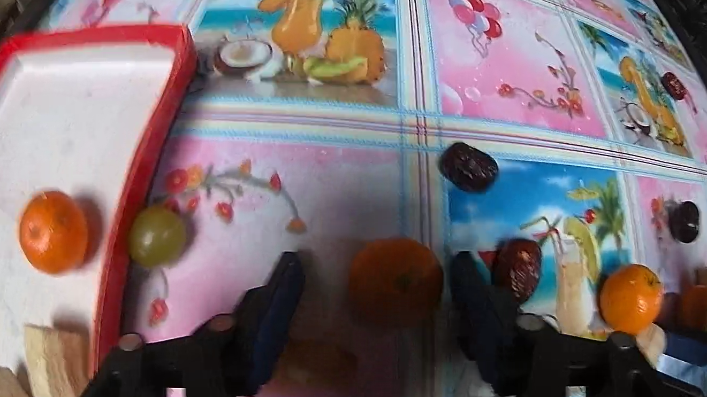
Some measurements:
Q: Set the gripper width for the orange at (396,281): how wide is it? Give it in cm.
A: 3.3cm
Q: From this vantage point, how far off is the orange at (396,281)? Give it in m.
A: 0.105m
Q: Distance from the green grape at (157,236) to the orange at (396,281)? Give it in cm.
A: 9.0cm
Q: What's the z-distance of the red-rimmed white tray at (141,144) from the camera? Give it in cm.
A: 10.5cm
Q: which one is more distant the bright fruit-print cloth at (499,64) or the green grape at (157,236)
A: The bright fruit-print cloth
